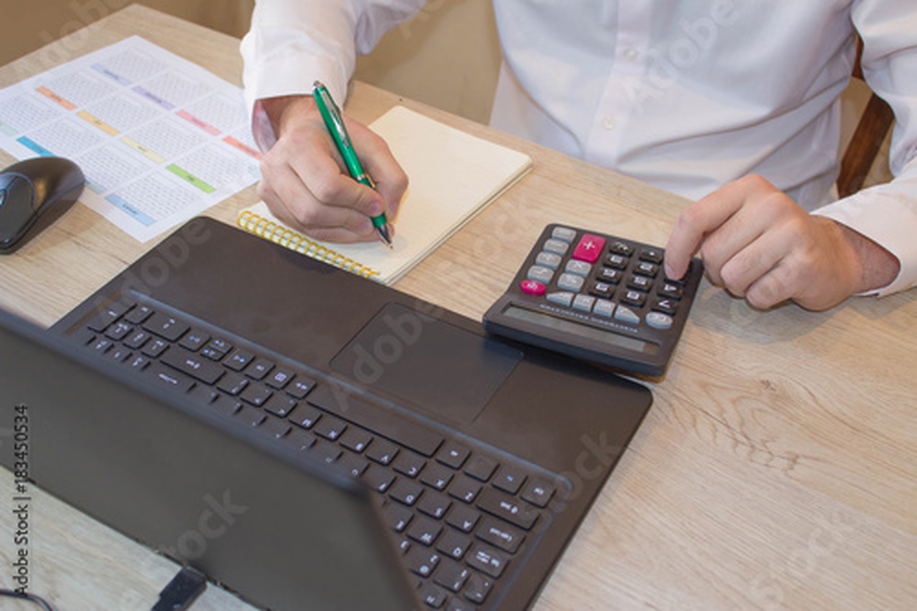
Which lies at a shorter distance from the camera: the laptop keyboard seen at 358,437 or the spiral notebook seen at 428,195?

the laptop keyboard

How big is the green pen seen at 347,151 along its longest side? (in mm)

140 millimetres

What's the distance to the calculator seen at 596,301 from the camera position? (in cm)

89.7 centimetres

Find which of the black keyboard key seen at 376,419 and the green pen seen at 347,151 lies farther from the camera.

the green pen

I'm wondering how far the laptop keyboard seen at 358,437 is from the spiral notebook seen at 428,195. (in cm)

27.7 centimetres

